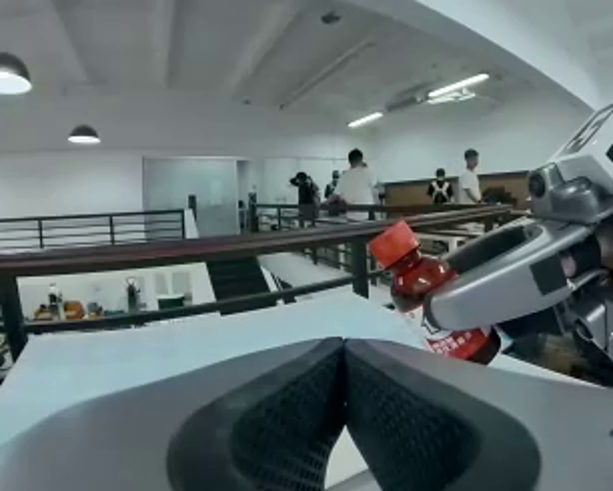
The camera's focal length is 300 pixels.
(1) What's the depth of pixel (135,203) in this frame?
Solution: around 5.67 meters
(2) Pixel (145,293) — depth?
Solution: around 5.80 meters
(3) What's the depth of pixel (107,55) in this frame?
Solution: around 3.88 meters
